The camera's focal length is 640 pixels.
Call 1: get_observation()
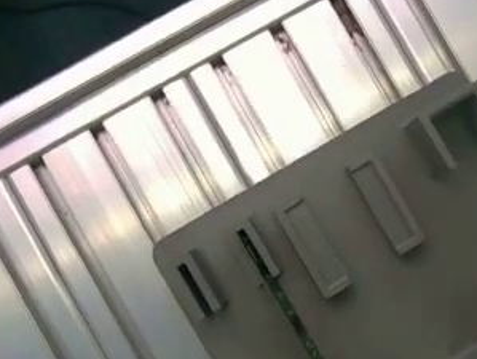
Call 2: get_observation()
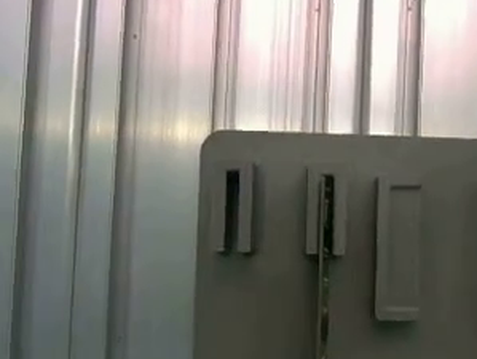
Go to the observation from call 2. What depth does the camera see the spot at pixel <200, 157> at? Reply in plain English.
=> 26.7 cm.
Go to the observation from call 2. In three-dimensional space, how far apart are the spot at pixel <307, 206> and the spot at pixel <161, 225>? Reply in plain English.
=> It's about 6.4 cm.
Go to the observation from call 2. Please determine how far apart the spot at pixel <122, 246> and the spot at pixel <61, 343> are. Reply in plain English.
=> 4.7 cm
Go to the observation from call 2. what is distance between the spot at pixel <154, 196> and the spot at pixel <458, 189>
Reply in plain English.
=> They're about 12.7 cm apart.
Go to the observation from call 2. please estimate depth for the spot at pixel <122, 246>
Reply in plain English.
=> 27.4 cm from the camera.
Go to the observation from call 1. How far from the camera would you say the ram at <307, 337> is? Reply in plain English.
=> That's 34.8 cm.
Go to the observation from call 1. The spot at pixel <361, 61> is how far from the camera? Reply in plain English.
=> Roughly 36.7 cm.
